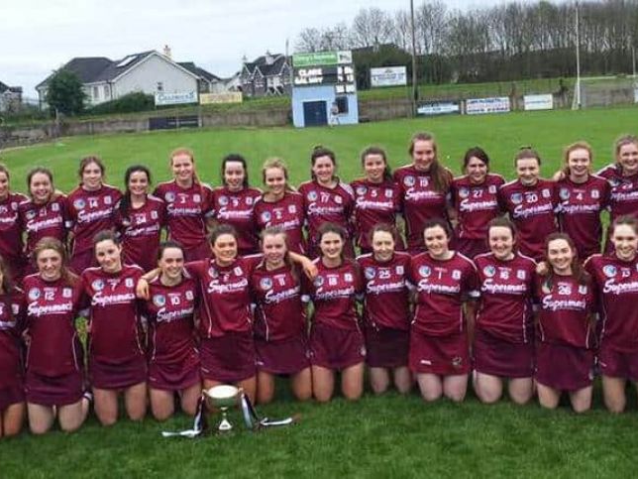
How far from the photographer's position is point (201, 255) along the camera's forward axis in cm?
754

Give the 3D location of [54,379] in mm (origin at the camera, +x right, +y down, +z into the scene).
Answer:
(-1935, 1024, 5850)

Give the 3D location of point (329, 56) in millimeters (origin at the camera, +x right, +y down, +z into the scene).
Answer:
(768, -13635, 59915)

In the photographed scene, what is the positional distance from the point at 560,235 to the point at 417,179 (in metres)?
1.79

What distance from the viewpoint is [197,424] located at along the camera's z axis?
5601 millimetres

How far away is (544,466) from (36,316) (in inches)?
143

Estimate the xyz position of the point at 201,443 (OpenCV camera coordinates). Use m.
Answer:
(-0.80, 1.39, 5.46)

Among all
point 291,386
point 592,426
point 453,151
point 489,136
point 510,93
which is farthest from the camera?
point 510,93

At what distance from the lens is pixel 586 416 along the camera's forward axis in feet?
18.7

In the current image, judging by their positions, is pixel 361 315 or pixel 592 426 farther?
pixel 361 315

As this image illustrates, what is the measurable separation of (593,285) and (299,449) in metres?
2.42

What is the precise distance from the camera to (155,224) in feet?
24.1

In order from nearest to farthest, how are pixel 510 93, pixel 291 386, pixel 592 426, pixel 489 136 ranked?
1. pixel 592 426
2. pixel 291 386
3. pixel 489 136
4. pixel 510 93

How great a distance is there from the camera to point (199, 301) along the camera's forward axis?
20.3 feet

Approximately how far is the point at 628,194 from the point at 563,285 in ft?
5.46

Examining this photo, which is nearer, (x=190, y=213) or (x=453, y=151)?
(x=190, y=213)

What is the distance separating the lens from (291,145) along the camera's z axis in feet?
104

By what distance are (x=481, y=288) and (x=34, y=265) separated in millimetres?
3806

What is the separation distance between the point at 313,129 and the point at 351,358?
138 ft

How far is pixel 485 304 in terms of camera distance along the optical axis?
6.16 m

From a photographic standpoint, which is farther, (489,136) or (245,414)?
(489,136)

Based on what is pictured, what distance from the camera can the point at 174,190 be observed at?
7534mm

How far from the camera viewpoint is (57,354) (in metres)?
5.84
